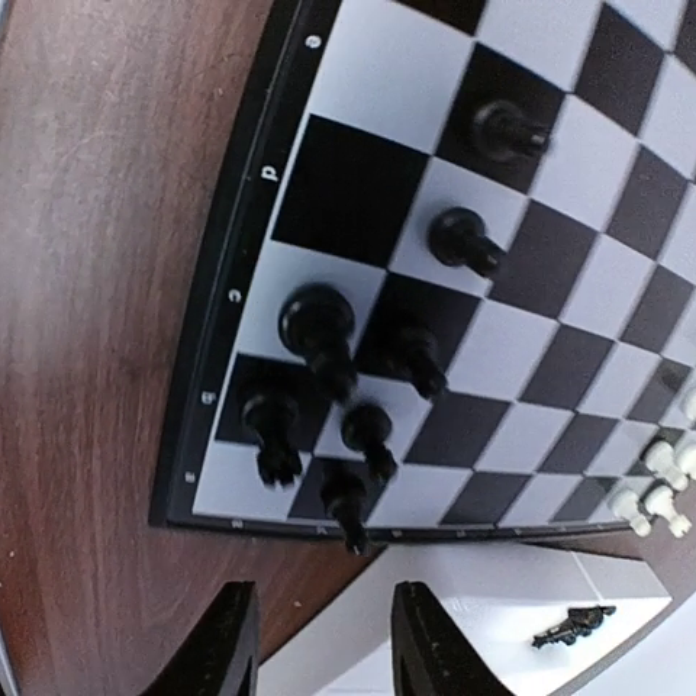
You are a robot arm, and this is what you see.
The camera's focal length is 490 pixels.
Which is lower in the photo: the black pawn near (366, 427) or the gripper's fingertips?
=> The gripper's fingertips are lower in the photo.
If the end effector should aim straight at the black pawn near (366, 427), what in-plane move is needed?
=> 12 millimeters to the right and 8 millimeters up, roughly.
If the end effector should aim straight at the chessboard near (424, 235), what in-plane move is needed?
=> 25 millimeters to the right and 64 millimeters up, roughly.
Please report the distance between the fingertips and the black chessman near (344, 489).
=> Approximately 68 millimeters.
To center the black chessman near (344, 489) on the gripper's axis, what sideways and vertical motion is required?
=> To center the black chessman near (344, 489) on the tool axis, the gripper moves 7 millimeters to the right and 21 millimeters down.
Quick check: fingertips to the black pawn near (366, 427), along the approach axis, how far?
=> Close to 58 millimeters.
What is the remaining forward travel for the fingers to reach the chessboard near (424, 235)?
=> The chessboard near (424, 235): 60 millimeters.
